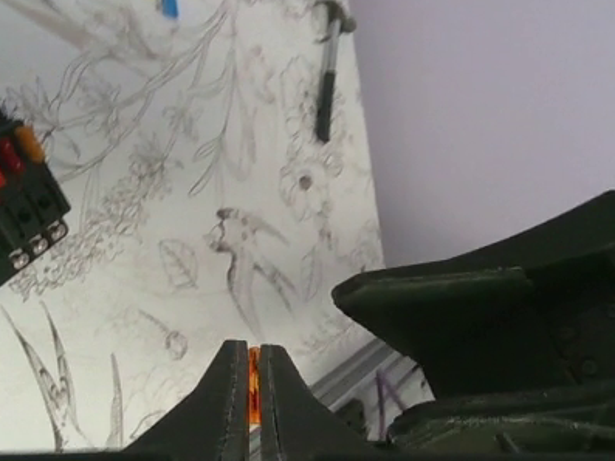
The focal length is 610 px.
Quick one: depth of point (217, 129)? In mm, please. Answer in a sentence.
Point (217, 129) sits about 495 mm away.
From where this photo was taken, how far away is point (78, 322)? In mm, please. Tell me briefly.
Roughly 354 mm.
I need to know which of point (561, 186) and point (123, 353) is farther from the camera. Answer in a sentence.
Point (561, 186) sits farther back.
